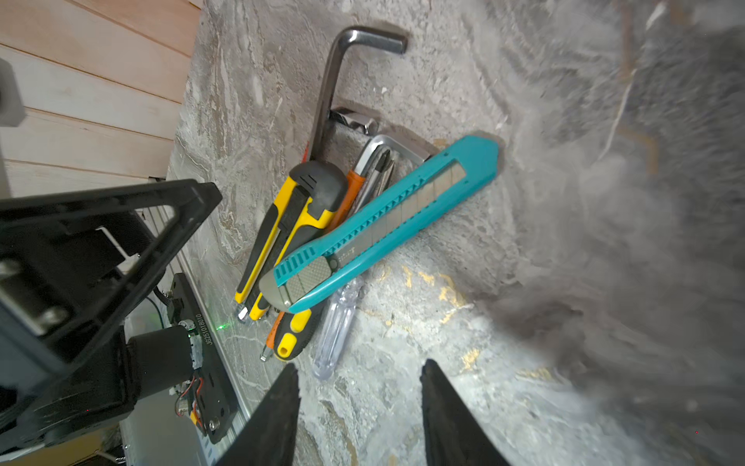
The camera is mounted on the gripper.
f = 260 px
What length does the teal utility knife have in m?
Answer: around 0.153 m
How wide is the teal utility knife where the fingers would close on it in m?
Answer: The teal utility knife: about 0.027 m.
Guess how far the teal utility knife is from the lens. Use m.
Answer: 0.155 m.
